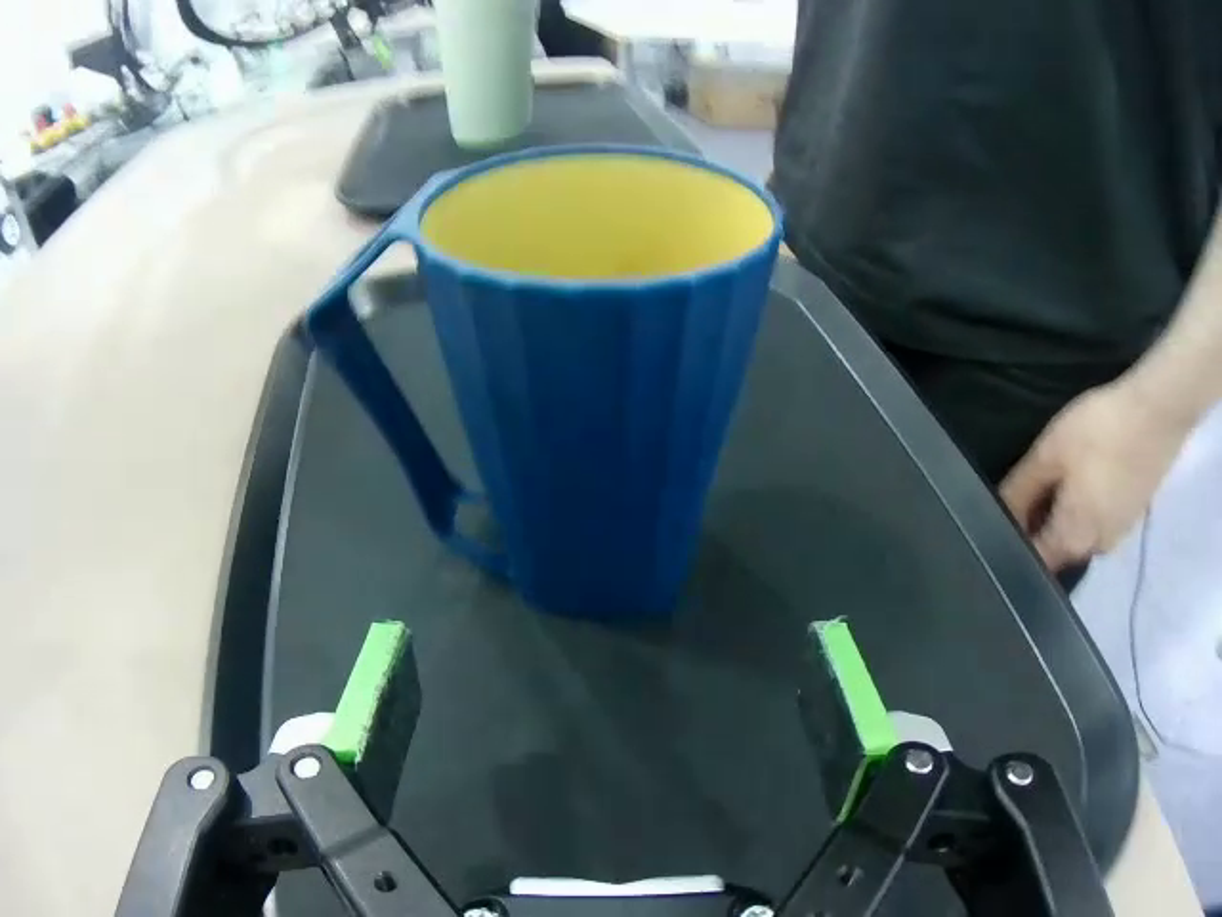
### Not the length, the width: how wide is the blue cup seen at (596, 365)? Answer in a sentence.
The real-world width of the blue cup seen at (596, 365) is close to 4.0 inches.

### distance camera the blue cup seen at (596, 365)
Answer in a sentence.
The image puts the blue cup seen at (596, 365) at a depth of 5.2 inches.

